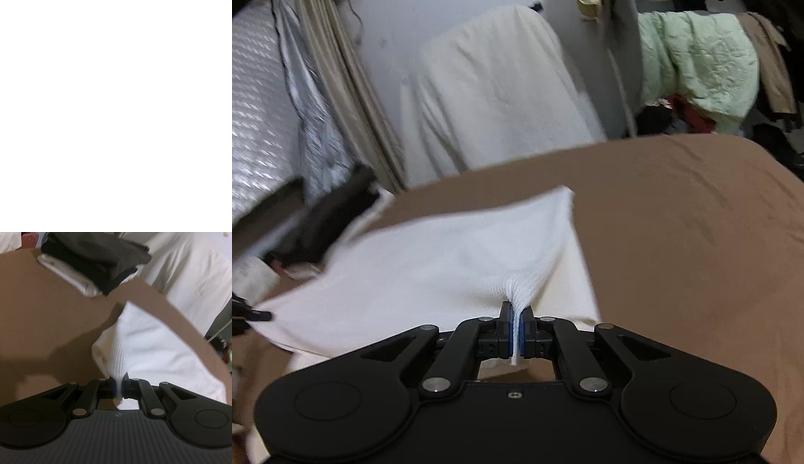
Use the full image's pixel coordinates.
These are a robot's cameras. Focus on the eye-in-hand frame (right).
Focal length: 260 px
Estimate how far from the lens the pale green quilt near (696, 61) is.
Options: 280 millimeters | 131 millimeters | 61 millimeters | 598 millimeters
598 millimeters
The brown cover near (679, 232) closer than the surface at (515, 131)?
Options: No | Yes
Yes
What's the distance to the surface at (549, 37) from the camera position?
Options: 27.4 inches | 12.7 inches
27.4 inches
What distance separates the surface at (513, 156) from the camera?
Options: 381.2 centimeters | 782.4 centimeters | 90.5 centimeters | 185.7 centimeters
90.5 centimeters
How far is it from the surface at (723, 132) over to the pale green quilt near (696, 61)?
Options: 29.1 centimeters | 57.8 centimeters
29.1 centimeters
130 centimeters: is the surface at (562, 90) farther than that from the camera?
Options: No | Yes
No
